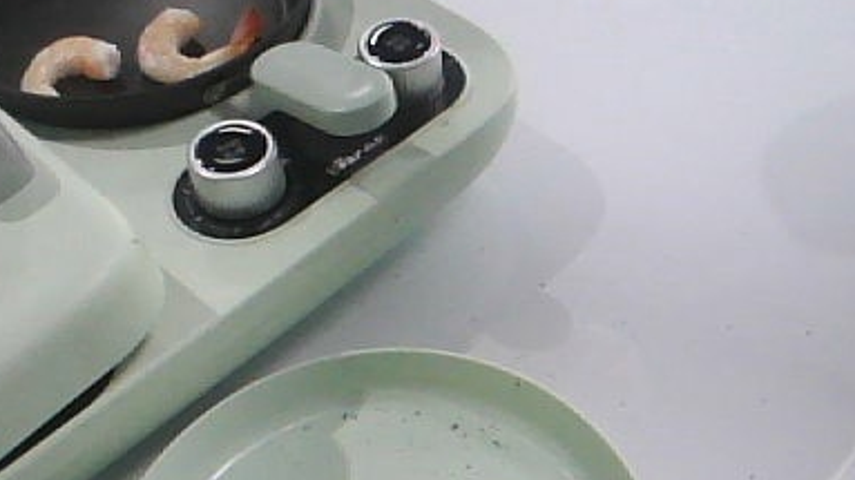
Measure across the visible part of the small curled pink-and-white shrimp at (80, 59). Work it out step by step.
True size ≈ 4.1 cm
Opposite edges: (22, 77), (116, 49)
Apparent size = √((116 - 22)² + (77 - 49)²) = 98 px
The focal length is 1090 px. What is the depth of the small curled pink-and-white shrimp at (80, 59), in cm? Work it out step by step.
Depth = focal length · true size / apparent size = 1090 · 4.1 / 98 = 45.6 cm
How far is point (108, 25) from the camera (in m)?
0.484
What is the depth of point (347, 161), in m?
0.416
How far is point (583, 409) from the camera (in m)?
0.416
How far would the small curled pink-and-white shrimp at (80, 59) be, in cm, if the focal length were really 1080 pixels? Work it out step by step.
Depth = focal length · true size / apparent size = 1080 · 4.1 / 98 = 45.2 cm
